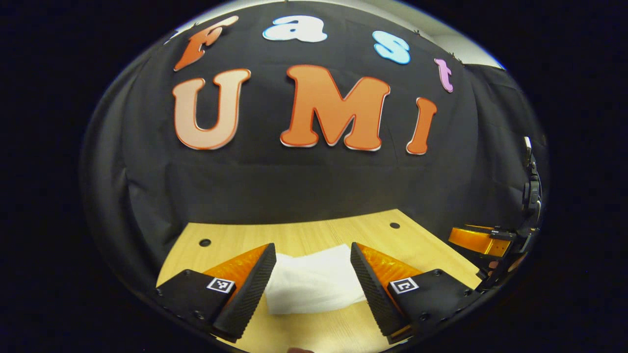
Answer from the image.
Quick one: depth of the surface at 399,135? [m] Number only.
Answer: 0.503
How far does the surface at 399,135 sit from the surface at 209,274? [m] Number only.
Answer: 0.643
Estimate how far from the lens the surface at 198,252 is. [m] Number only.
Answer: 0.364
Measure how much further back the surface at 260,190 is relative to the surface at 209,274. [m] Number only.
Answer: 0.450
